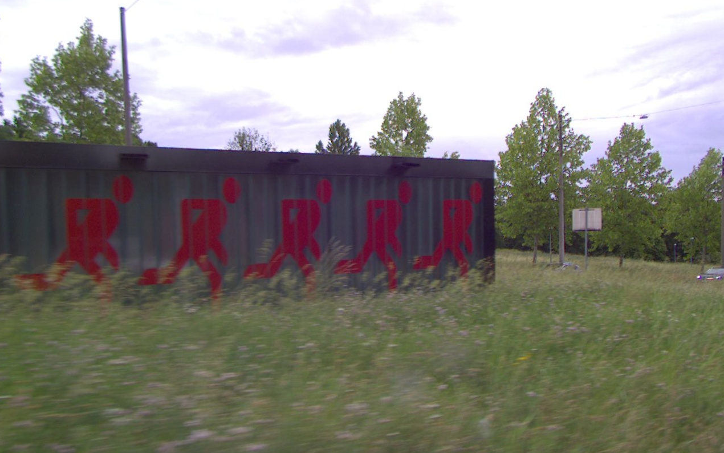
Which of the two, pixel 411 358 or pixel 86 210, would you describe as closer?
pixel 411 358

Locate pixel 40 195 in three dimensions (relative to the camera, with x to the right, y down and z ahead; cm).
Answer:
(-485, -44, 847)

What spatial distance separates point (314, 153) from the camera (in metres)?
70.8

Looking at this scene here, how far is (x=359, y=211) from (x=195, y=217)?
3.11m

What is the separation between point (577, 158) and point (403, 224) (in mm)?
35778

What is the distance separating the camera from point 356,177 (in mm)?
10721

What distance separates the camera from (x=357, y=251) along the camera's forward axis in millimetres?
10720

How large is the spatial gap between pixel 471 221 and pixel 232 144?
50.8m

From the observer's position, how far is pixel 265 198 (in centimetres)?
994

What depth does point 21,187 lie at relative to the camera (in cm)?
831

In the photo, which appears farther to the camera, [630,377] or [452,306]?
[452,306]

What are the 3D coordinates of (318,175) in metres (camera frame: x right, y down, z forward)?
(-0.79, -0.89, 10.41)

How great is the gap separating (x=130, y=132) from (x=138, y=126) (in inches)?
19.8

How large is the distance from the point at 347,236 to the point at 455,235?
2451mm

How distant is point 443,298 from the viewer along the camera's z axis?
797cm

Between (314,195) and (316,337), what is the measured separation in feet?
17.2

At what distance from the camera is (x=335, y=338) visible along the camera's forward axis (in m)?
5.35

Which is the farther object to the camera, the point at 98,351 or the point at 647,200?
the point at 647,200

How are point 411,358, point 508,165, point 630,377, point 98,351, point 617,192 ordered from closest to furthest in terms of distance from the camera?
1. point 630,377
2. point 98,351
3. point 411,358
4. point 508,165
5. point 617,192

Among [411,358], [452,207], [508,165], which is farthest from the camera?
[508,165]

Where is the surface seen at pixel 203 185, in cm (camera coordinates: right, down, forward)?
(-263, -65, 937)

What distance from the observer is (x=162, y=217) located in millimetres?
9195

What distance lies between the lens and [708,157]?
60.3 metres
